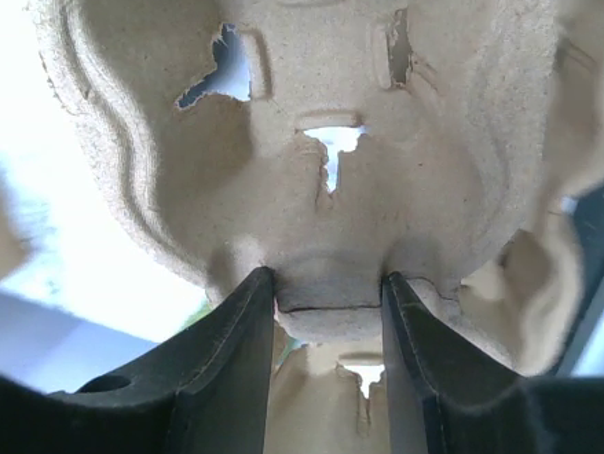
- camera to point column 599, row 10 distance pls
Answer in centimeters. Answer in a sentence.
- It's about 17.7 cm away.
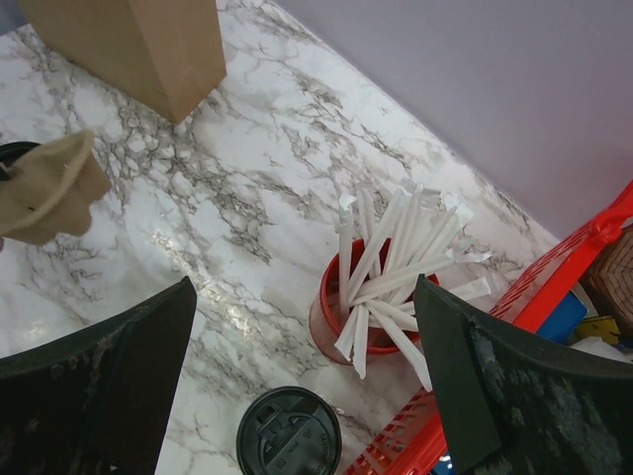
- camera to point column 302, row 407 distance pls
Answer in centimeters. Answer in a sentence.
- It's about 33.4 cm away.
